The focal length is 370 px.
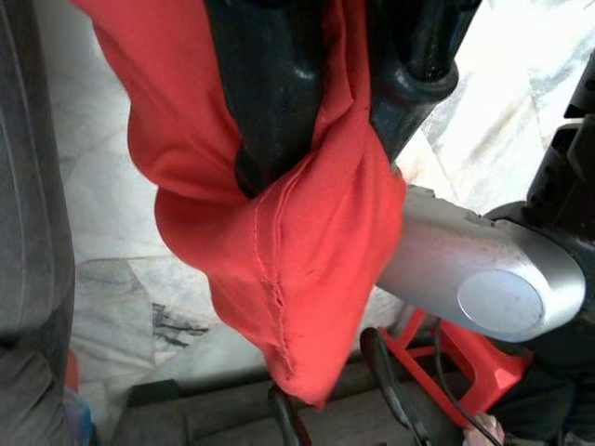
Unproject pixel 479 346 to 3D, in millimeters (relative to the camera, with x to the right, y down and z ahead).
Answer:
(513, 361, 1049)

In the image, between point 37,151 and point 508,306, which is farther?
point 37,151

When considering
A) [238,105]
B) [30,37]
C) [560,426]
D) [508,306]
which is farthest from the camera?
[560,426]

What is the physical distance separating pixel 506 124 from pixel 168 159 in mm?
1204

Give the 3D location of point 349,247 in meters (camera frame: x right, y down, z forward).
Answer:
(0.009, 0.005, 0.067)

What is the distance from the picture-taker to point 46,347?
0.423 metres

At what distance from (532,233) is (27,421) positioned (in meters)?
0.477

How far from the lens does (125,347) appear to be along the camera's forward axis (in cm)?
102.5

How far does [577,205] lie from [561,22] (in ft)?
3.366

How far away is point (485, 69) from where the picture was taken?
0.951 metres

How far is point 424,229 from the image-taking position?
0.879ft

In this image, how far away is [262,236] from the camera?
6.4cm

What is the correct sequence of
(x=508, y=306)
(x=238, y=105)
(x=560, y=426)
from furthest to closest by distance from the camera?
1. (x=560, y=426)
2. (x=508, y=306)
3. (x=238, y=105)

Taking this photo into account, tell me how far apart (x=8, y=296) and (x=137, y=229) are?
49.7 centimetres

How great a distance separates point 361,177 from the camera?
6.1cm

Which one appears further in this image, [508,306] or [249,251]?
[508,306]

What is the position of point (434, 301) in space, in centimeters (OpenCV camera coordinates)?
(10.0, 6.0, 27.2)

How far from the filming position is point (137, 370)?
3.564ft

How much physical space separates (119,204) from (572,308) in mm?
830

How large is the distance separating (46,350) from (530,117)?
4.233 ft

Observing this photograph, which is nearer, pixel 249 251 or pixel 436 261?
pixel 249 251

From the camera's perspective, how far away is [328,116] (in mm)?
57

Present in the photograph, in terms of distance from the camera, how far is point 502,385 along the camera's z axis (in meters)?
1.004
